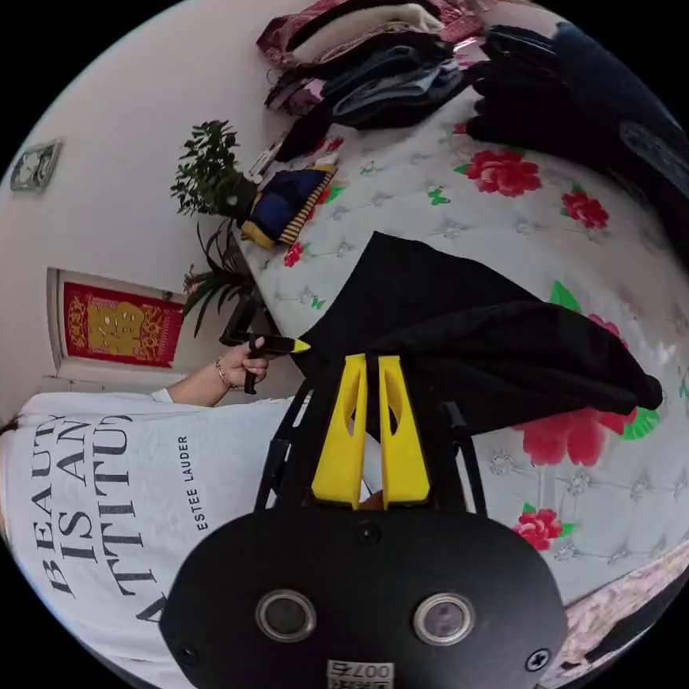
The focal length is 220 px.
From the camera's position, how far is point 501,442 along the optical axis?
0.220m

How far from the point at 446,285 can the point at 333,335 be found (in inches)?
8.67

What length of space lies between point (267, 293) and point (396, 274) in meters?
0.407

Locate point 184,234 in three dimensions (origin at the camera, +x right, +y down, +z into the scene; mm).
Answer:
(-929, -648, 1015)

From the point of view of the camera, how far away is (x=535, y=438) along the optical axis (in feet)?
0.635

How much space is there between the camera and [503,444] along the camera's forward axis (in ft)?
0.713

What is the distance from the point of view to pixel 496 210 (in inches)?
10.62

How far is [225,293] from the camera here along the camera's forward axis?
1.319m

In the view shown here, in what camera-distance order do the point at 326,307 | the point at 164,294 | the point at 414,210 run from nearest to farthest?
the point at 414,210 → the point at 326,307 → the point at 164,294

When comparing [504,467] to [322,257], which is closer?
[504,467]

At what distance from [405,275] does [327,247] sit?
237 millimetres

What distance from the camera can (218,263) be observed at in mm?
1192

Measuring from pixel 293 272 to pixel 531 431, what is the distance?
59.7 centimetres

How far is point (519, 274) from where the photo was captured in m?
0.240

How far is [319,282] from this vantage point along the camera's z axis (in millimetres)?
494

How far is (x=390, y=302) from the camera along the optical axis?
360 millimetres

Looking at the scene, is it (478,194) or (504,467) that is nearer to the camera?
(504,467)

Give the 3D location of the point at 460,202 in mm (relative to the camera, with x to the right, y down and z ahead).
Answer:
(198, -252, 311)

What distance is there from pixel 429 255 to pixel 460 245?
5.3 centimetres

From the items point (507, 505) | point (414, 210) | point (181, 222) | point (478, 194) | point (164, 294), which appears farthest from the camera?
point (164, 294)

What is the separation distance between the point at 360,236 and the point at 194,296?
3.787ft

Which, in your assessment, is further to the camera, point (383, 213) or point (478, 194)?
point (383, 213)

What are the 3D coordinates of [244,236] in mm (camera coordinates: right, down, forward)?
(-353, -381, 688)
